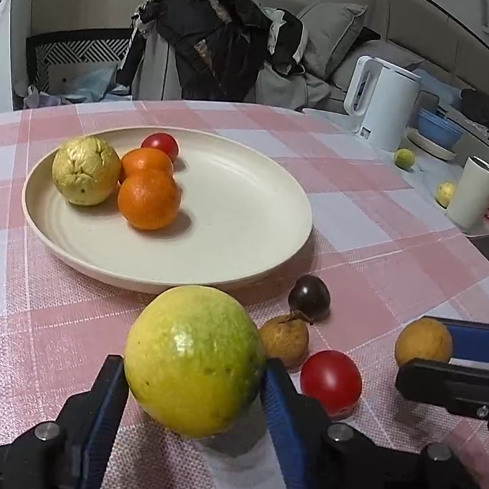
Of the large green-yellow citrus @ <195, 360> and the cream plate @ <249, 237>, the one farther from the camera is the cream plate.
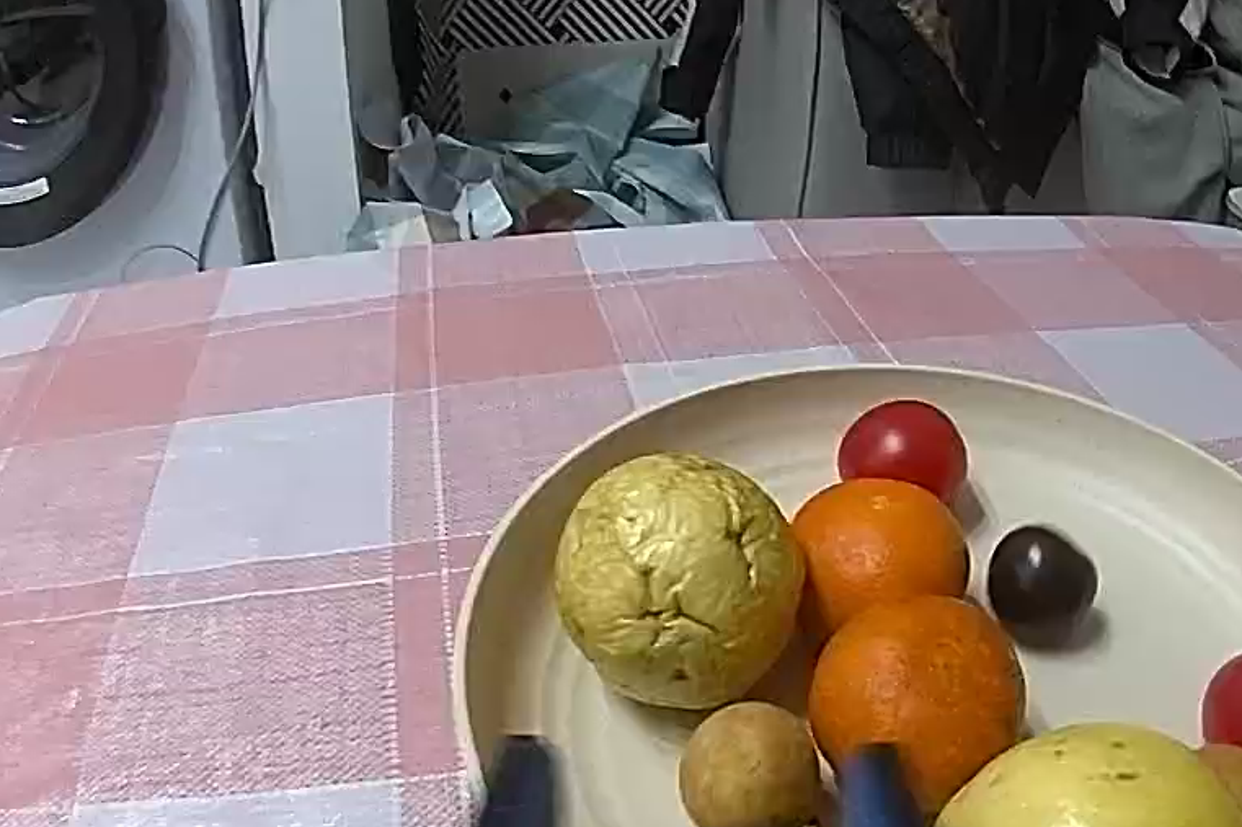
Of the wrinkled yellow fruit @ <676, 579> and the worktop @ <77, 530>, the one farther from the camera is the worktop.
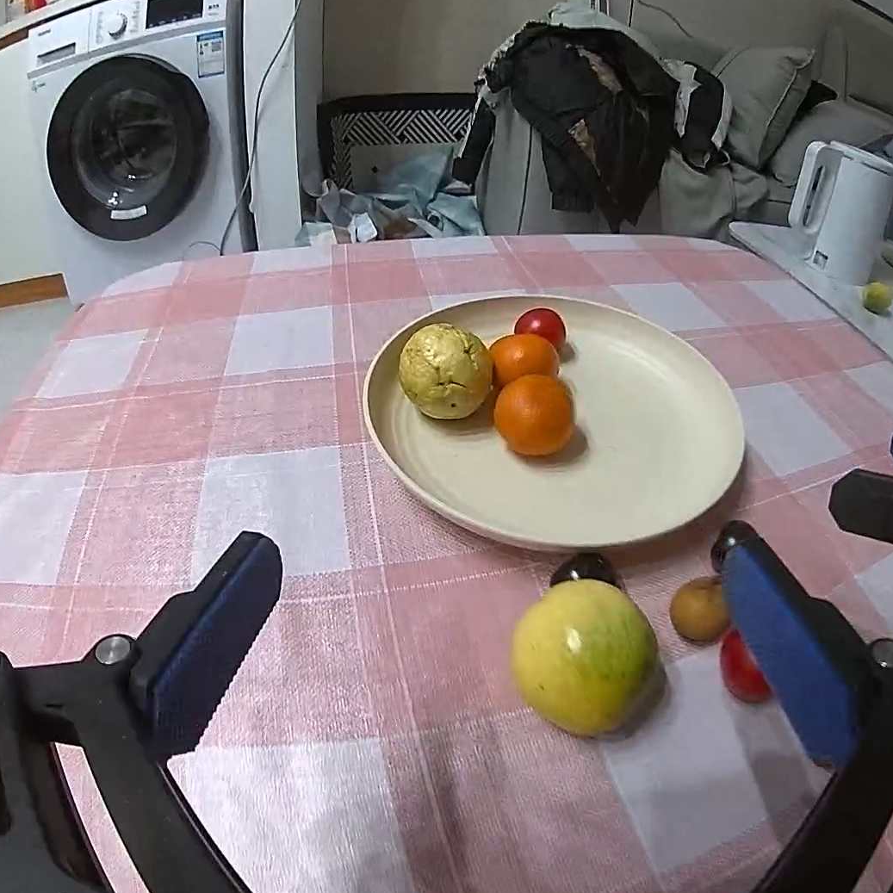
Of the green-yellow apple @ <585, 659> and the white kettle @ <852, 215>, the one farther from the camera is the white kettle.
